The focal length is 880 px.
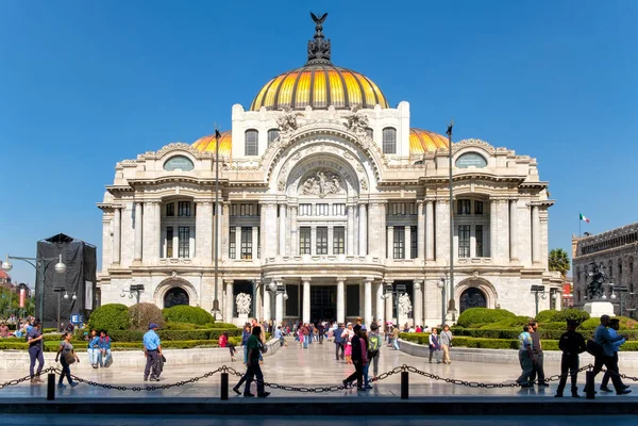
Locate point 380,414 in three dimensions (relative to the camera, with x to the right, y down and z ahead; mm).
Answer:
(1587, 5229, 22750)

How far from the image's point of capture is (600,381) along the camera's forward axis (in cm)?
3072

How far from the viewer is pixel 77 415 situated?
2269cm

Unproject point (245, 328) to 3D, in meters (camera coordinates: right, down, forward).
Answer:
(-3.42, 5.33, 40.53)

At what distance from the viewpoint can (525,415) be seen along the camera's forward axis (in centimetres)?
2256

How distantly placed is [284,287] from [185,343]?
106ft

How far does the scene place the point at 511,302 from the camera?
3108 inches

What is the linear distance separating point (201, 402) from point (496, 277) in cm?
5902

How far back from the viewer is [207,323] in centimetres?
5975

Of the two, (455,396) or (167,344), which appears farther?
(167,344)

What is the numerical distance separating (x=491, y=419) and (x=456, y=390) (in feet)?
16.2

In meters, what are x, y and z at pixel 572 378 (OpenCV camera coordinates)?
(7.17, 4.68, 24.80)

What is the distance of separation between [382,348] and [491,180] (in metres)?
27.3

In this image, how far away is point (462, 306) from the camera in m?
79.5

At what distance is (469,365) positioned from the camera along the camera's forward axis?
3991cm

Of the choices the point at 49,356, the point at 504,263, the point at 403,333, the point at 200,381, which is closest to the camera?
the point at 200,381

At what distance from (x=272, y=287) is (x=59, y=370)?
40579 mm

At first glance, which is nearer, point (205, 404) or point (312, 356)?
point (205, 404)

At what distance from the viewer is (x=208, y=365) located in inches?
1587

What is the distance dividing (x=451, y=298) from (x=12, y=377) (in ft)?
129

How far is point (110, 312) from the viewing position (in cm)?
4534

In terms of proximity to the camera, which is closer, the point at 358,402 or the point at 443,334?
the point at 358,402

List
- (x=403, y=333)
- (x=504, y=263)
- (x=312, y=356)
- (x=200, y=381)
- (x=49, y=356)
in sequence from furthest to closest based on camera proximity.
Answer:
(x=504, y=263) > (x=403, y=333) > (x=312, y=356) > (x=49, y=356) > (x=200, y=381)
